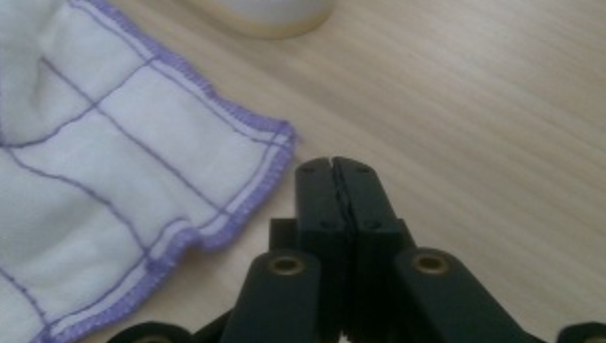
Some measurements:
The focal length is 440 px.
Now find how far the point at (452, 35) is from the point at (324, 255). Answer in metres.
0.185 metres.
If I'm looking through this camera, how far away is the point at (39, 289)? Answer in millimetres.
154 millimetres.
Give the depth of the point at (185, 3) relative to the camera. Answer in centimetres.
22.9 centimetres.
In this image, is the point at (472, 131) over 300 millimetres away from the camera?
No.
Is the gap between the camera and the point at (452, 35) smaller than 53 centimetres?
Yes.
